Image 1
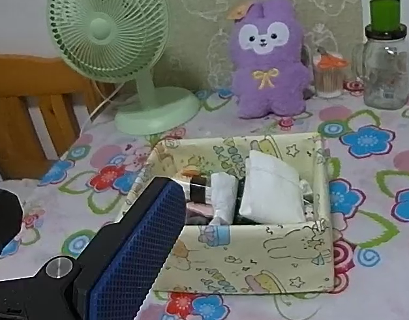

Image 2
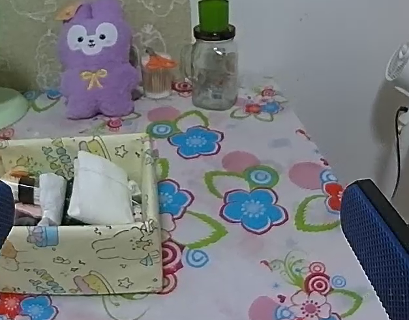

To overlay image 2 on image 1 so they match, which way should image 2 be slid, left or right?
Right.
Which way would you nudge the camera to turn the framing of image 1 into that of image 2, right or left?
Right.
